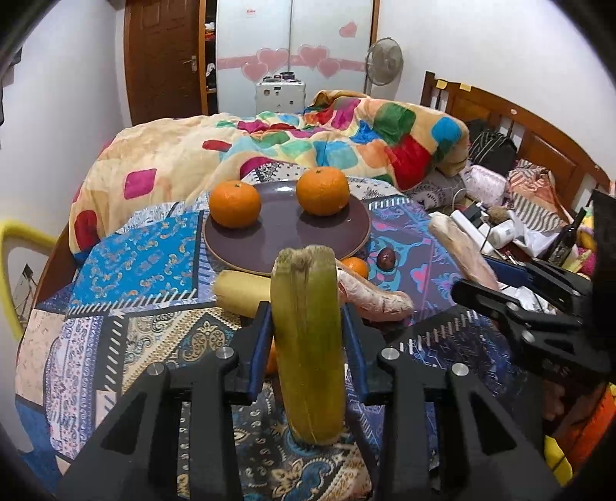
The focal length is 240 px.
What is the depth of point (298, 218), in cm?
29.5
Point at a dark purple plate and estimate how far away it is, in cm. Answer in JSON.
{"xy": [285, 235], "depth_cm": 27.1}
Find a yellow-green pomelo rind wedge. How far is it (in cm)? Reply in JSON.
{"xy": [308, 347], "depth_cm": 9.8}
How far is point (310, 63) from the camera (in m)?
1.586
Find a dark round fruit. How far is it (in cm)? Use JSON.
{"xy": [386, 258], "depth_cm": 23.9}
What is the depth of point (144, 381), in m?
0.054
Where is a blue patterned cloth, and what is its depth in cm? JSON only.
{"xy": [135, 262], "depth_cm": 23.4}
